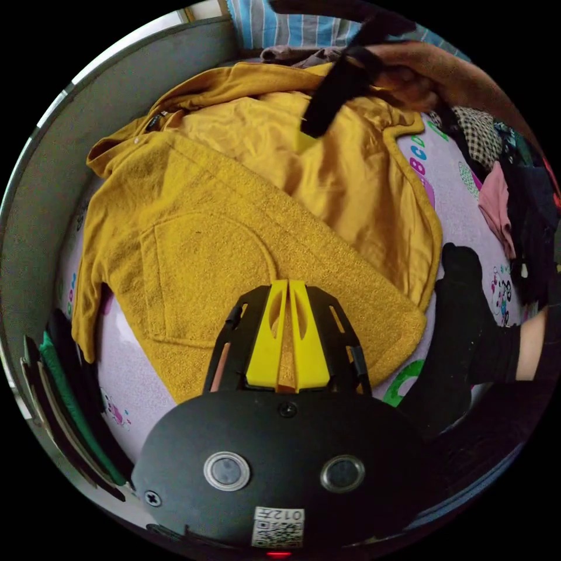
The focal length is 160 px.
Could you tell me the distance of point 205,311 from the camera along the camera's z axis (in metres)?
0.175

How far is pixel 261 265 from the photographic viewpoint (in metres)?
0.172

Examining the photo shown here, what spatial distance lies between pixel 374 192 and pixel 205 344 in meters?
0.276

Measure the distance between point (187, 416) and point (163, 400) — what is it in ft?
0.929

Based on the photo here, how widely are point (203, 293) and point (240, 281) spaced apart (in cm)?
4.9

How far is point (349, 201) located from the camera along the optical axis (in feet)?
0.570

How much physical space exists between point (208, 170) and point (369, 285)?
258 millimetres

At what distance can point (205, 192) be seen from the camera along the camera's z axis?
0.185 metres

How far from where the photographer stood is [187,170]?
0.625ft

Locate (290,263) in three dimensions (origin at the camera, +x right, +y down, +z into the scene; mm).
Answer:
(8, -24, 173)

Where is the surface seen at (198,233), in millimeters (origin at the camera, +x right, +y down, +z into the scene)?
(-104, -66, 184)

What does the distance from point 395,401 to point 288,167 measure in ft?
1.129

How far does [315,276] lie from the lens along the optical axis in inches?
6.66

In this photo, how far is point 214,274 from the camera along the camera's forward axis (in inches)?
6.99

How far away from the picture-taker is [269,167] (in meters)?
0.186

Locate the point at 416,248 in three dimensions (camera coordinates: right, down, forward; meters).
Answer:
(0.169, -0.047, 0.163)

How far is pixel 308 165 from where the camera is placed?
0.590 ft

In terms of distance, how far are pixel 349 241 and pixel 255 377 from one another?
0.165 metres
